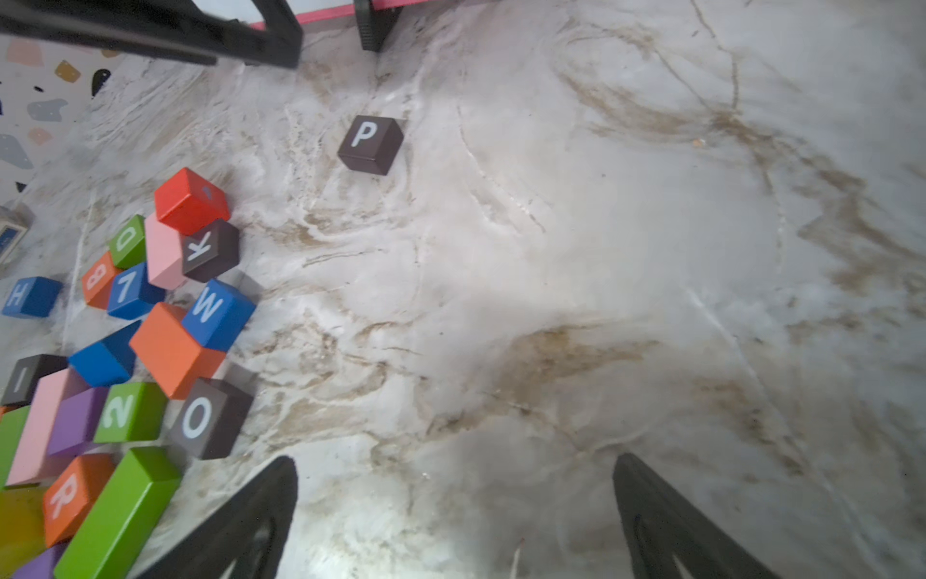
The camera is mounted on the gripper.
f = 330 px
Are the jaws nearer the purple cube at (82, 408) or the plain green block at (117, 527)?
The plain green block.
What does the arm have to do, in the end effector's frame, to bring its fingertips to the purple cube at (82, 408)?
22.3 cm left; 5.8 cm down; 7.8 cm forward.
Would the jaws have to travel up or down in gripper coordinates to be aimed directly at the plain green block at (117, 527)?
Down.
